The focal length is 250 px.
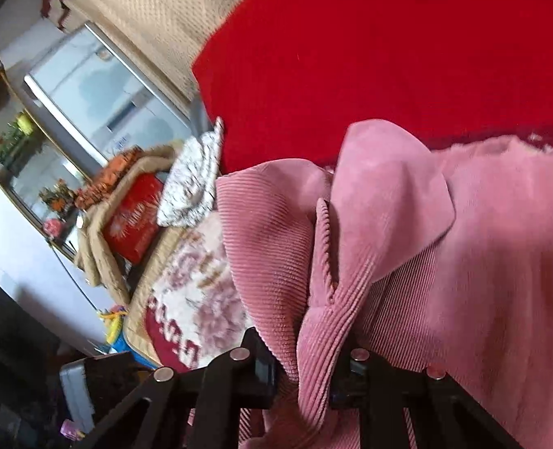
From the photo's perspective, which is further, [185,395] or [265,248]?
[265,248]

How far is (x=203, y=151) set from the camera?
76.6 cm

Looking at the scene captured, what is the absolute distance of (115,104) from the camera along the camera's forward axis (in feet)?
3.20

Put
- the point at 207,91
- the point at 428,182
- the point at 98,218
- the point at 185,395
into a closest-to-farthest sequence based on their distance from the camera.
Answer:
the point at 185,395 < the point at 428,182 < the point at 98,218 < the point at 207,91

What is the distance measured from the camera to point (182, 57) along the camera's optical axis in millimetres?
919

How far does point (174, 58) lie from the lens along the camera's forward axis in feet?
3.06

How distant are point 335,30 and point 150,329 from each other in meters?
0.76

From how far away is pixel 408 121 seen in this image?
324 mm

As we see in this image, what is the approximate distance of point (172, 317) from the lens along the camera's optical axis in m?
0.43

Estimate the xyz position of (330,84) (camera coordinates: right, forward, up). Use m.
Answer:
(0.096, 0.409, 0.265)

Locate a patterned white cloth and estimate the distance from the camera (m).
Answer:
(193, 180), 0.739 m

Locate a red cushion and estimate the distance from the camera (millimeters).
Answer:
(393, 54), 299 millimeters

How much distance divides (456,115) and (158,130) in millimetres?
1275

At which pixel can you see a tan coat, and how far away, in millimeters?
(96,245), 637 millimeters

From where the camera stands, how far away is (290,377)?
7.5 cm

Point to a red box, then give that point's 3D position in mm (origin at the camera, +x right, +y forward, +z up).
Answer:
[134, 217], at (-485, 757, 30)

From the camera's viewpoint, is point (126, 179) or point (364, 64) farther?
point (126, 179)

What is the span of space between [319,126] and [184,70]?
3.082 feet

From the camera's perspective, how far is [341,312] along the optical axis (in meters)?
0.08

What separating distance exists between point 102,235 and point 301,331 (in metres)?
0.80

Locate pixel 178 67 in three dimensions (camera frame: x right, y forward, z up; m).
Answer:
(-0.494, 0.980, 0.772)
